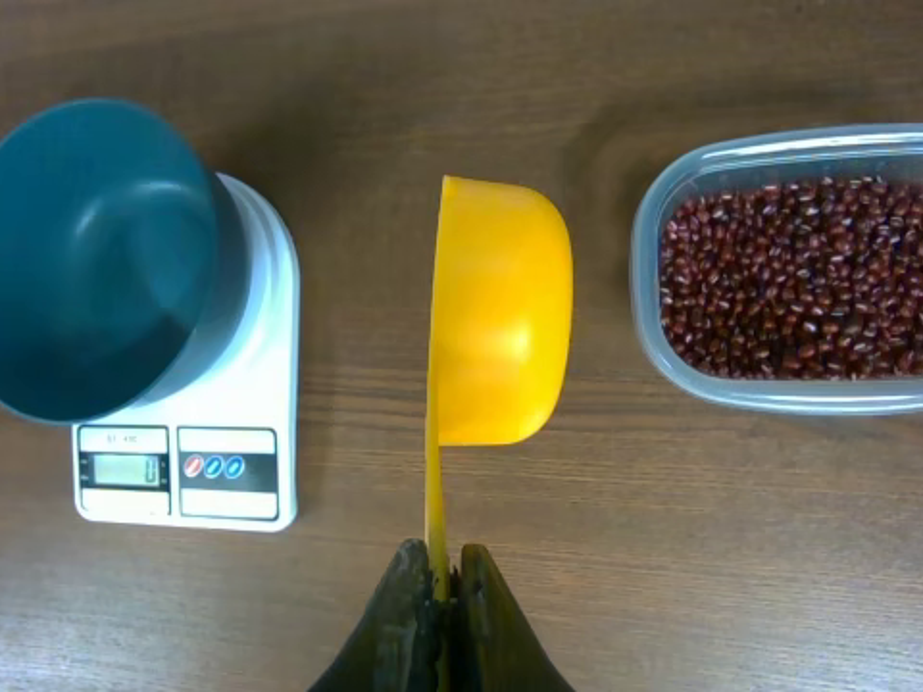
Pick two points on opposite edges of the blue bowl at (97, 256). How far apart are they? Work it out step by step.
Physical size ≈ 16.2 cm
Edges: (40, 114), (136, 400)
Size in the image = √((136 - 40)² + (400 - 114)²) = 302 px
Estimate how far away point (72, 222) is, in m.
0.379
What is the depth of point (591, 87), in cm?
37.0
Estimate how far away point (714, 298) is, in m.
0.305
